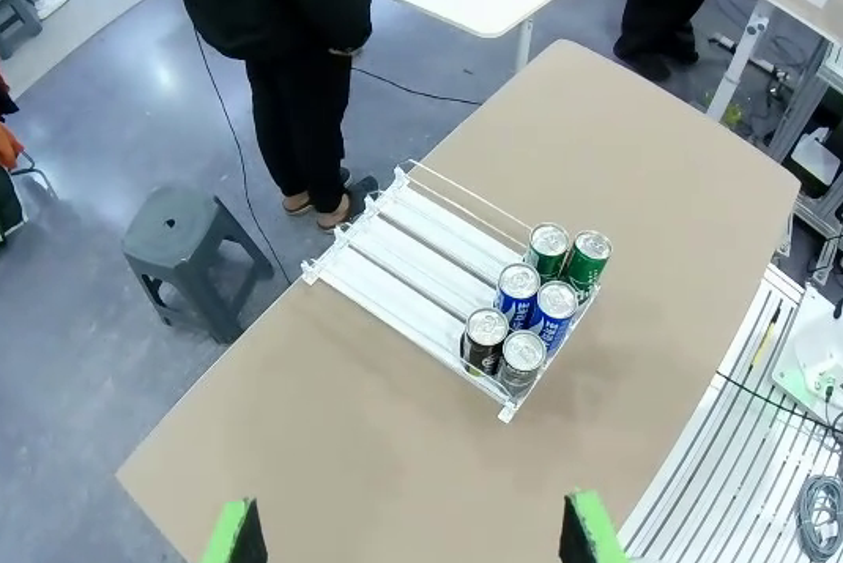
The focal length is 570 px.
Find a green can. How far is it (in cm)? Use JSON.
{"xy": [545, 254], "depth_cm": 70.3}
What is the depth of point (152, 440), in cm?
76.3
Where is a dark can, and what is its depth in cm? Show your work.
Pixel: (486, 331)
Edge pixels: (464, 336), (502, 346)
Size in pixels = √((502 - 464)² + (346 - 336)²) = 39 px
Real size ≈ 4.8 cm
Depth = focal length × real size / size in pixels = 570 × 4.8 / 39 = 70.2 cm
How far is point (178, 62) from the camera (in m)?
2.432
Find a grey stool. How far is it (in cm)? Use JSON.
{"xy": [175, 237], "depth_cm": 147.0}
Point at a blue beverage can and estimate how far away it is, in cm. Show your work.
Pixel: (517, 281)
Edge pixels: (497, 292), (536, 301)
Size in pixels = √((536 - 497)² + (301 - 292)²) = 40 px
Real size ≈ 4.9 cm
Depth = focal length × real size / size in pixels = 570 × 4.9 / 40 = 69.8 cm
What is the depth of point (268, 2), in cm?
102.5
